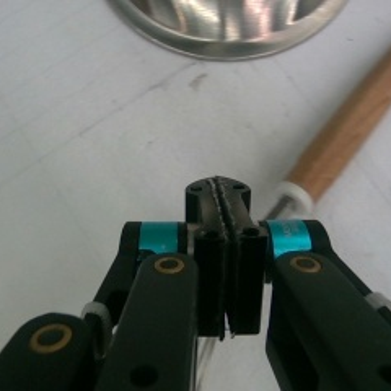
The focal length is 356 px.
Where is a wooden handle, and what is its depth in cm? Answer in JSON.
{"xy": [362, 114], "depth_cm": 15.7}
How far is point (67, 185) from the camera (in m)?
0.172
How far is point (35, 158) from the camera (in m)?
0.174
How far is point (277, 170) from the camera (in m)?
0.170
